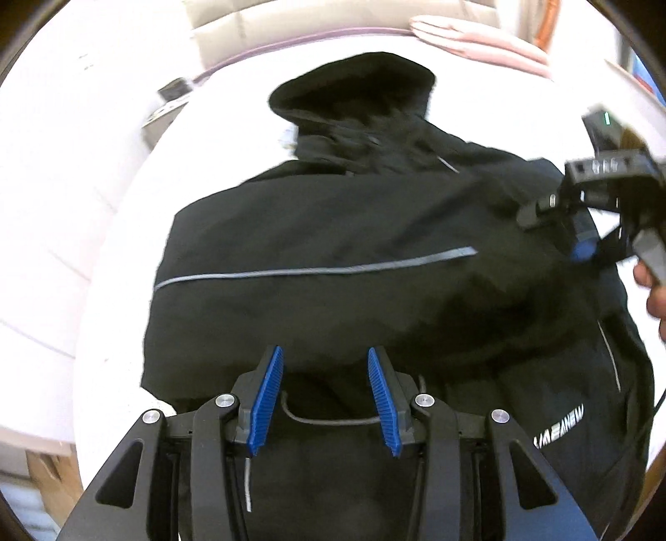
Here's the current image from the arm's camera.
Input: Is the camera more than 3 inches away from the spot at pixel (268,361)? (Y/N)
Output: Y
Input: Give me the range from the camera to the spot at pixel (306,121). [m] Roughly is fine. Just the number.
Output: 0.32
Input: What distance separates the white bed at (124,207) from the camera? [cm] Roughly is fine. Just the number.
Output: 41
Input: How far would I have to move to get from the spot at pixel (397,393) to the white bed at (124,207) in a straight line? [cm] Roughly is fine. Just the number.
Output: 61
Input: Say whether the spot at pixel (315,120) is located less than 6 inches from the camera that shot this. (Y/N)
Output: N
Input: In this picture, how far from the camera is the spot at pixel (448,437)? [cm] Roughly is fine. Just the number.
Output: 6
